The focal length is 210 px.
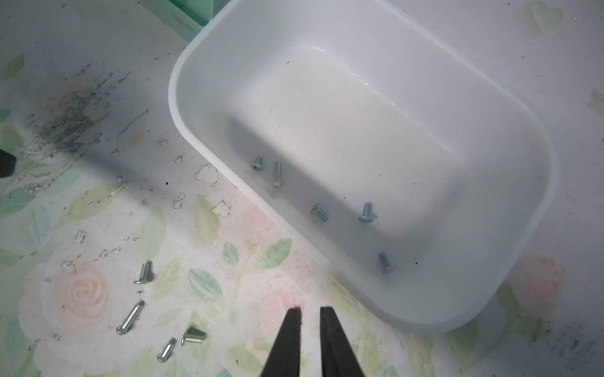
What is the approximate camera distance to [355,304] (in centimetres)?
18.7

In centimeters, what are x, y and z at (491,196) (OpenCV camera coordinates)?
(15.4, 0.2, 17.4)

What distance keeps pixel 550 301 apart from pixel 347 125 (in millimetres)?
230

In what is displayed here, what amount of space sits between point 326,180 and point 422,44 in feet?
0.399

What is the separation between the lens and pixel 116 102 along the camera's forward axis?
0.220m

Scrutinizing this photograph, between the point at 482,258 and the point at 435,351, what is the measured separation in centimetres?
9.2

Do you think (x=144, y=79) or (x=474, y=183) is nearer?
(x=474, y=183)

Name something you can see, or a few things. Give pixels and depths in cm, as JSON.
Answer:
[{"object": "box", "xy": [182, 108], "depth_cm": 14.5}, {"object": "loose screws", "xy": [130, 317], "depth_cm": 18.1}]

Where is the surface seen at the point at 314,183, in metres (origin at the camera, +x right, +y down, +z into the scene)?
(0.010, -0.009, 0.202)

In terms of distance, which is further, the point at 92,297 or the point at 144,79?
the point at 144,79

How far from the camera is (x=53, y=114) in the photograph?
219 millimetres

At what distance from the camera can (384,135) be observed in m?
0.208

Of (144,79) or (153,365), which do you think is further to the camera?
(144,79)

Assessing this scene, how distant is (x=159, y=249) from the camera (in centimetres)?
19.5

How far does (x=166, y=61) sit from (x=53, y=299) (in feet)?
0.775

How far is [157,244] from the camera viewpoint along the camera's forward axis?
7.72 inches

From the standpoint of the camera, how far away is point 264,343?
182 millimetres

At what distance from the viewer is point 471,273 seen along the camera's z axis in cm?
14.4
